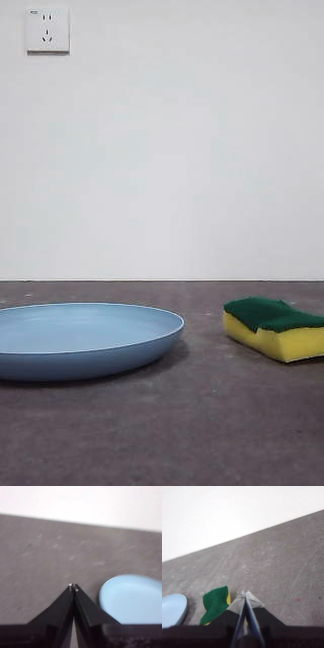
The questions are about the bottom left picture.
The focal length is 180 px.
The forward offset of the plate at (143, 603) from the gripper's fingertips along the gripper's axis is 18.7 centimeters.
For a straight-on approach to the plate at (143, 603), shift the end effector 14.0 centimeters to the right and 14.5 centimeters down.
